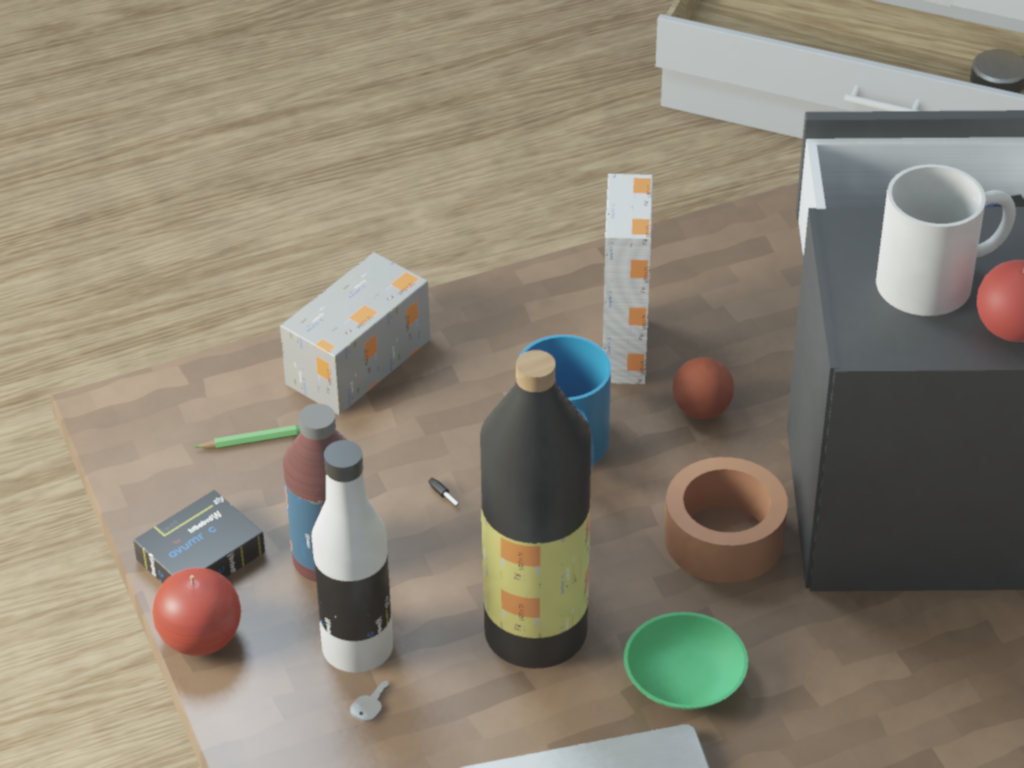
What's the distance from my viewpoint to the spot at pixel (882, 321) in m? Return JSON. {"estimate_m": 2.04}
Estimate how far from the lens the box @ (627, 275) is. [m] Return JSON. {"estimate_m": 2.27}
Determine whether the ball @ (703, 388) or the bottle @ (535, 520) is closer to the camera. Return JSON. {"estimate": "bottle"}
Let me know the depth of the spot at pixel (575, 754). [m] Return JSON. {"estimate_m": 2.04}
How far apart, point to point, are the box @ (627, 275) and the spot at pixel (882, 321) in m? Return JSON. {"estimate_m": 0.31}
